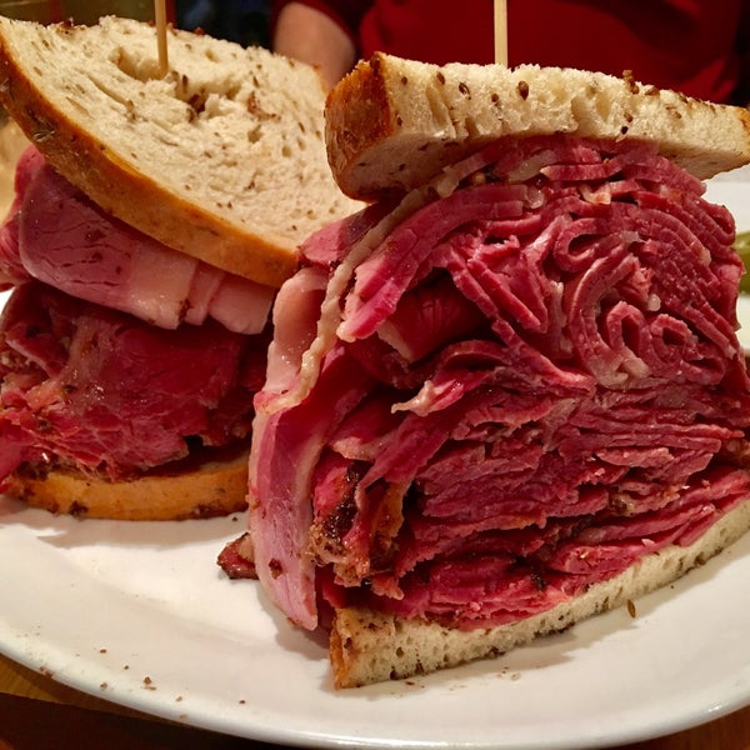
Q: distance camera the seeded bread at x=140, y=491
A: around 43.7 centimeters
